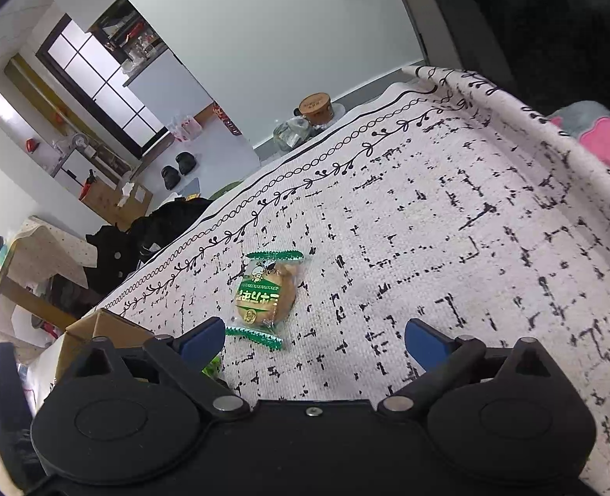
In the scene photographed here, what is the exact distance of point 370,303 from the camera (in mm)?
189

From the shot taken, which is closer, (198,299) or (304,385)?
(304,385)

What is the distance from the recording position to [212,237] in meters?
0.331

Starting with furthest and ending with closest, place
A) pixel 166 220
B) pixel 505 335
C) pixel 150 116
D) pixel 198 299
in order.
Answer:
pixel 150 116 → pixel 166 220 → pixel 198 299 → pixel 505 335

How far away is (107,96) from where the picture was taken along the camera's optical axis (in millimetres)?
2121

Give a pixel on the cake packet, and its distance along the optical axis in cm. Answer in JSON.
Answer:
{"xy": [264, 295], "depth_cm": 22.3}

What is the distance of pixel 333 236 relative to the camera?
0.755 feet

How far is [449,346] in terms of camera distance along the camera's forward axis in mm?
87

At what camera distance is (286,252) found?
0.240 m

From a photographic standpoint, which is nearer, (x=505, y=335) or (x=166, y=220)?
(x=505, y=335)

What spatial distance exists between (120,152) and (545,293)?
3397mm

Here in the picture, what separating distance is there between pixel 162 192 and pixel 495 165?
1.954 m

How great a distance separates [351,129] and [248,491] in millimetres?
314

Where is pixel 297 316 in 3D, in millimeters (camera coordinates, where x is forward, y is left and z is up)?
(219, 6, -53)

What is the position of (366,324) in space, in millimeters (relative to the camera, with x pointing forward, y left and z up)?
(184, -41, -51)

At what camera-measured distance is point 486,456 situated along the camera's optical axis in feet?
0.111

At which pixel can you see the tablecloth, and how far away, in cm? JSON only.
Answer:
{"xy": [441, 235], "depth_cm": 18.3}

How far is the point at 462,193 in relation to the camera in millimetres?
188

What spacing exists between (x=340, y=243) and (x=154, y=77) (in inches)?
94.56
